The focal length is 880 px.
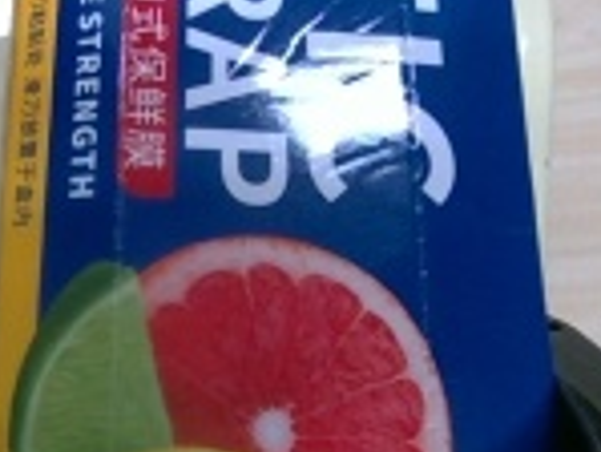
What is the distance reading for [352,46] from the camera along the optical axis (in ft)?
0.324

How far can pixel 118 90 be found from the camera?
9.1 centimetres

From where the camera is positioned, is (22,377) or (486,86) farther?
(486,86)

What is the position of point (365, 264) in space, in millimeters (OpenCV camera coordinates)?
(6, 4, 90)

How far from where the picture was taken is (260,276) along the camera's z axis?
3.42 inches

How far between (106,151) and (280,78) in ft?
0.066

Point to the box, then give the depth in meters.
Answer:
(268, 373), 0.084 meters

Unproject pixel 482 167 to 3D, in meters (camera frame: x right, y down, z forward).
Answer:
(0.018, -0.006, 0.097)

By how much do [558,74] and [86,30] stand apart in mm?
281

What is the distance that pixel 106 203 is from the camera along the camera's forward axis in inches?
3.43

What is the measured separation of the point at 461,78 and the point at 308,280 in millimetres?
30

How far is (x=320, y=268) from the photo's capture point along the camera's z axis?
3.48 inches

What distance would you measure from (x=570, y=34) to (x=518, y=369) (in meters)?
0.281

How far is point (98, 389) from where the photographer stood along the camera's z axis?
8.0cm

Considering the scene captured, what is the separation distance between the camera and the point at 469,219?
0.095 metres

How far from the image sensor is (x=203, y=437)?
80mm
